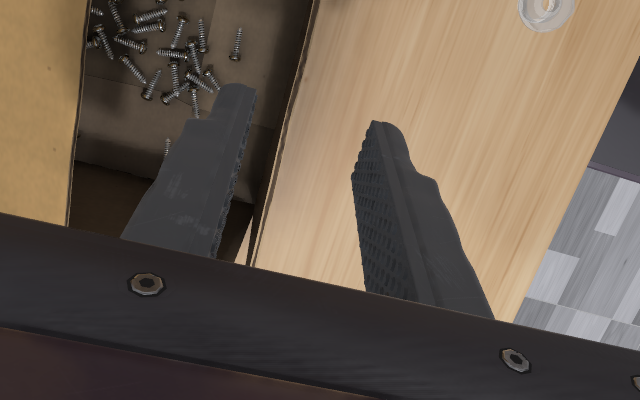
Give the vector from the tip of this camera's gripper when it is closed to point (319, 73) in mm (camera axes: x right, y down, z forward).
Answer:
(4, -51, 125)

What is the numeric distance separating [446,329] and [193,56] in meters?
0.254

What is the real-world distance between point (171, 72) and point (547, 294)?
1.134 m

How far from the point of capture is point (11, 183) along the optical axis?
170mm

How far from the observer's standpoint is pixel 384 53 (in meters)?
0.308

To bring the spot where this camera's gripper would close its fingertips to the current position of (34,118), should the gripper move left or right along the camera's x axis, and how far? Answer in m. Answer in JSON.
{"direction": "left", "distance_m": 0.081}

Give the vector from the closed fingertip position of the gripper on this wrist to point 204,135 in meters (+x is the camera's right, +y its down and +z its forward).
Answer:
(-0.024, 0.006, -0.051)

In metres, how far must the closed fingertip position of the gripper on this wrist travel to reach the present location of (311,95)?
0.135

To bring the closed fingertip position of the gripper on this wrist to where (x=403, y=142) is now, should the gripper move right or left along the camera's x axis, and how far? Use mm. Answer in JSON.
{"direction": "right", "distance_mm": 31}

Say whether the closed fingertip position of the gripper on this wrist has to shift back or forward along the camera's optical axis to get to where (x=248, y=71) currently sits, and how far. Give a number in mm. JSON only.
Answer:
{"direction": "forward", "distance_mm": 119}

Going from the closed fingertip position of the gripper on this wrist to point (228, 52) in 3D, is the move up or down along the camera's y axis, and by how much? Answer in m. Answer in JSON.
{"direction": "up", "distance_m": 0.060}

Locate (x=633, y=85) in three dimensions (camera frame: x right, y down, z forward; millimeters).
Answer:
(482, -176, 832)

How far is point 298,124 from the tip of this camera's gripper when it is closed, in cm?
13.6

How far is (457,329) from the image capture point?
7.7cm

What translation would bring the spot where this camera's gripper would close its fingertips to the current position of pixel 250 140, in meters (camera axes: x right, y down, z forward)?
(-0.036, -0.013, 0.132)

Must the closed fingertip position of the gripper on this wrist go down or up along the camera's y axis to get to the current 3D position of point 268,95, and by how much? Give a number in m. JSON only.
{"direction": "up", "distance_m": 0.038}

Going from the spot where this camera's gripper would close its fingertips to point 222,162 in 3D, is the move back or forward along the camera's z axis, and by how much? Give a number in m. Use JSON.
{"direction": "back", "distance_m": 0.059}

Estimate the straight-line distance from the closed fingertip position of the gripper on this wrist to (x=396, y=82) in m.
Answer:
0.146

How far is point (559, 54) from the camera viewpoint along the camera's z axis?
0.314m

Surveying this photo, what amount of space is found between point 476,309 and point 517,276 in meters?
0.280
